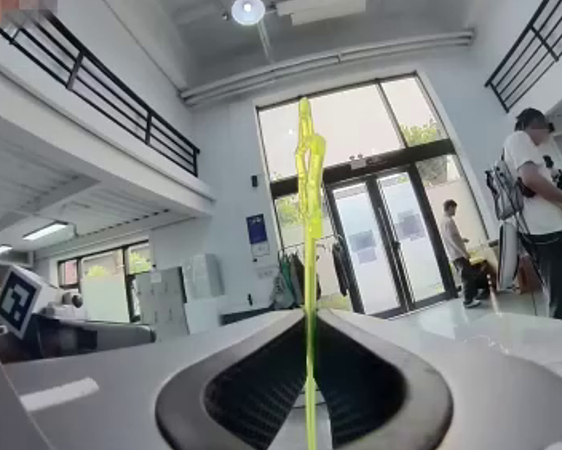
### Please report the distance between the lens and point column 283, row 115.
A) 4.45 meters B) 6.96 meters
A)

### depth of point column 403, row 150
A) 3.79 meters B) 0.88 meters C) 7.88 meters D) 1.83 meters
A)

### Report the depth value at point column 457, row 189.
A) 1.91 meters B) 3.52 meters
B)

